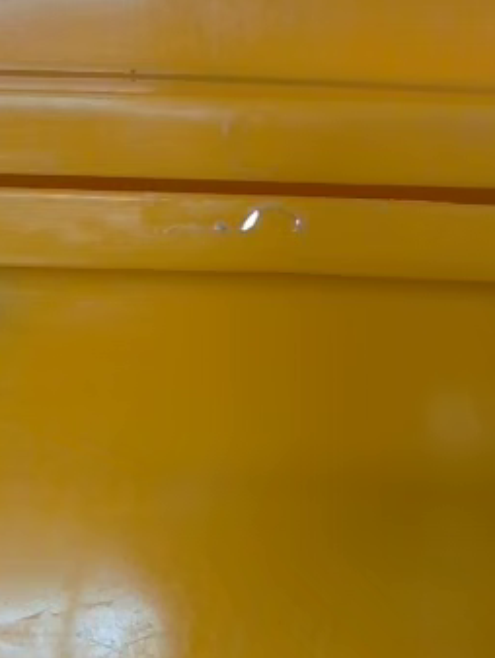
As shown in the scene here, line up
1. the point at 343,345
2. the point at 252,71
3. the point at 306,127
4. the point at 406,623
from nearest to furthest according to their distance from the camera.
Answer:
the point at 306,127, the point at 252,71, the point at 343,345, the point at 406,623

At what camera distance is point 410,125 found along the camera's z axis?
149 millimetres

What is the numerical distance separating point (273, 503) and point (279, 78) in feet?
0.41

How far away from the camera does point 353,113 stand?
0.15m

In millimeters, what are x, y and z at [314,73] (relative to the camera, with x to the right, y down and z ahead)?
(17, -66, 207)

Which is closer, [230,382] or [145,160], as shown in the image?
[145,160]

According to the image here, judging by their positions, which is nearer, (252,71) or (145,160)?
(145,160)

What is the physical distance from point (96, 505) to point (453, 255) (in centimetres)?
13.8

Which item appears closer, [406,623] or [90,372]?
[90,372]

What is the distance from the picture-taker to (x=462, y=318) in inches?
8.91

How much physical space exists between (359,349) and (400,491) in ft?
0.16

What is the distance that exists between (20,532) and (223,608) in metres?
0.07

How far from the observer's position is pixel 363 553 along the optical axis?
0.25 m

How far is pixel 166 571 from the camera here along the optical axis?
244mm

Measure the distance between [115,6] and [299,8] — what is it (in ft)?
0.15

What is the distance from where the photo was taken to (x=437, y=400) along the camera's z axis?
23.3 cm

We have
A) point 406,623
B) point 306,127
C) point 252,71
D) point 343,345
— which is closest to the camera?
point 306,127

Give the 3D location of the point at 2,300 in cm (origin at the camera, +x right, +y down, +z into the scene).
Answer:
(-6.9, -0.8, 21.8)

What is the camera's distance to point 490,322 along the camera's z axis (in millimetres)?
227

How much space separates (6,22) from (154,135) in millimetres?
80

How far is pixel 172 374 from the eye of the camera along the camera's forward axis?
22.6 centimetres

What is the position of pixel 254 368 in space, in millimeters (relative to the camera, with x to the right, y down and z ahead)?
(2, 12, 227)

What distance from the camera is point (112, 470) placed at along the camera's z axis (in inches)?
9.20
